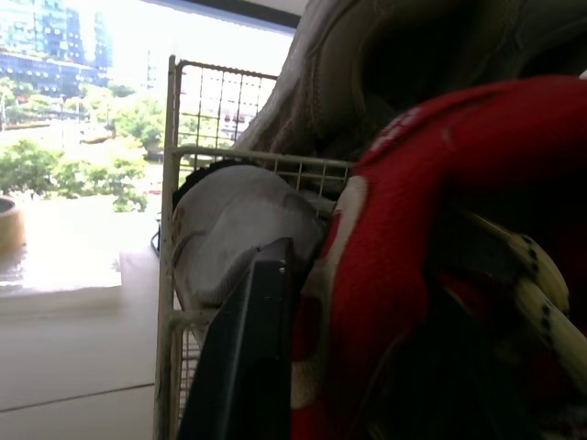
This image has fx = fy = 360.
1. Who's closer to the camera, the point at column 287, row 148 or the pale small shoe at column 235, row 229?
The pale small shoe at column 235, row 229 is closer to the camera.
